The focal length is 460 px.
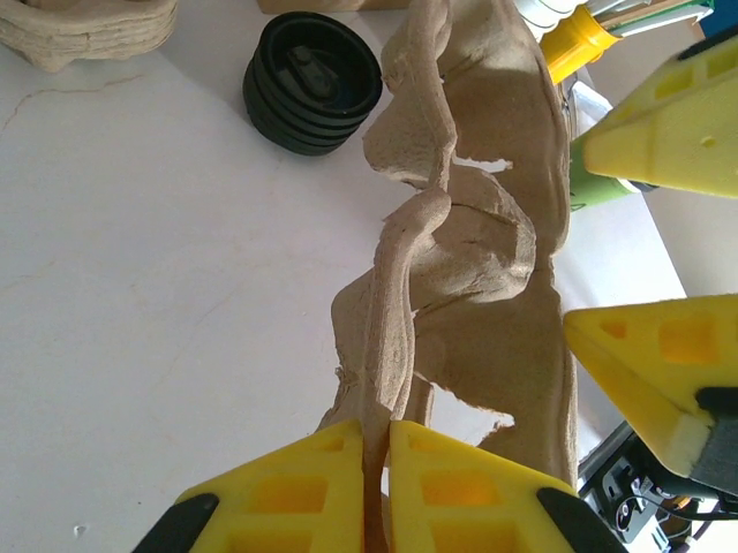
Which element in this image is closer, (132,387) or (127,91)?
(132,387)

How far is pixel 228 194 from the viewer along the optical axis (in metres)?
0.320

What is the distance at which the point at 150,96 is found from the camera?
308mm

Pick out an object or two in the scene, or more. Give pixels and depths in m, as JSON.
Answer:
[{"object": "pulp cup carrier", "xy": [484, 242], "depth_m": 0.134}]

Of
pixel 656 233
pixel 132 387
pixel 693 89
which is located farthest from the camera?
pixel 656 233

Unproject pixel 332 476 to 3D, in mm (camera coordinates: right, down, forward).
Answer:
(-6, 31, 69)

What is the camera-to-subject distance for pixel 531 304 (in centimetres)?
15.3

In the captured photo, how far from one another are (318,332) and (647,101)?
244 mm

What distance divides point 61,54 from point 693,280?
808 millimetres

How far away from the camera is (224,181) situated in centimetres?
32.0

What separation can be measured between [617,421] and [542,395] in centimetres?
41.3

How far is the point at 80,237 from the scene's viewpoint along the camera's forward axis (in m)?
0.263

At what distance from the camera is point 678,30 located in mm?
622

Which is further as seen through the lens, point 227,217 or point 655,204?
point 655,204

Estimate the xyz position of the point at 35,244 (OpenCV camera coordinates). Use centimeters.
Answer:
(-18.7, -1.7, 25.1)

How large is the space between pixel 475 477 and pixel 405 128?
9.9cm

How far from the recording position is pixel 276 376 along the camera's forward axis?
30.3cm

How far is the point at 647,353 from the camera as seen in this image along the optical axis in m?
0.098
